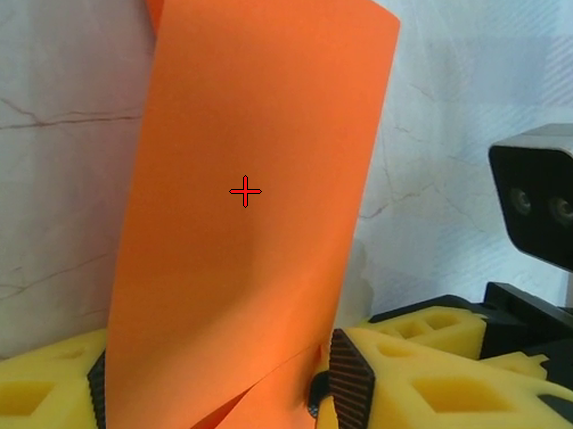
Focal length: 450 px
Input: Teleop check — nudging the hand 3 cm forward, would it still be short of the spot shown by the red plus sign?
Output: no
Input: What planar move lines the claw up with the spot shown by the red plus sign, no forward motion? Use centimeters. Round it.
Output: right by 0; up by 3
